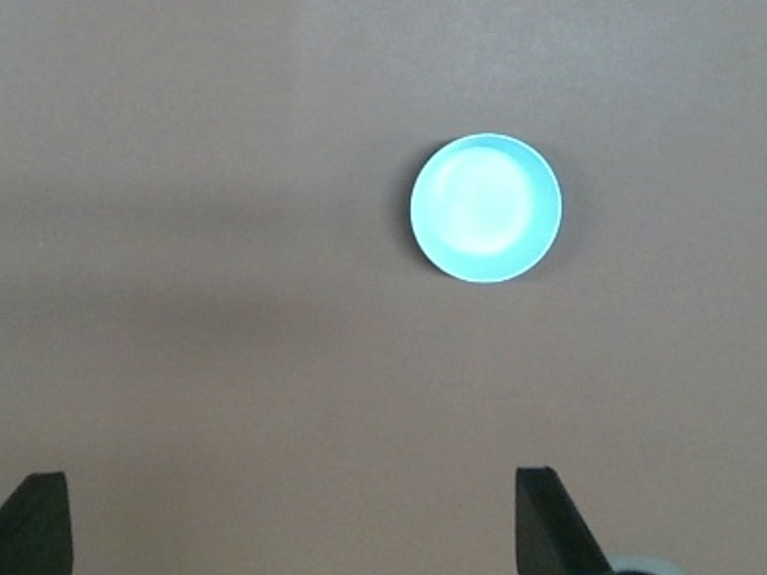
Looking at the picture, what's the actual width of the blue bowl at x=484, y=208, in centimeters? 12.0
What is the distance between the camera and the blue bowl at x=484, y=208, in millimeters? 627
